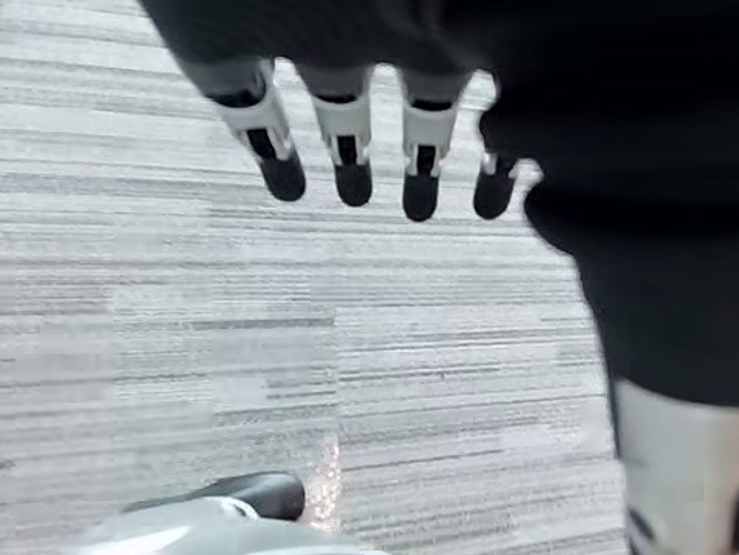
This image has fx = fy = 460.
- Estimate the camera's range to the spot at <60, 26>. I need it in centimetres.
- about 61.1 cm
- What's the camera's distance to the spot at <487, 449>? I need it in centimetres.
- about 58.9 cm
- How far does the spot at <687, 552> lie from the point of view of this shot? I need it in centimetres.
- about 7.3 cm
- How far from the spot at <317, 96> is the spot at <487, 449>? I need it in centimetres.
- about 55.1 cm
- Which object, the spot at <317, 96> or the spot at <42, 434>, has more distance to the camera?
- the spot at <42, 434>
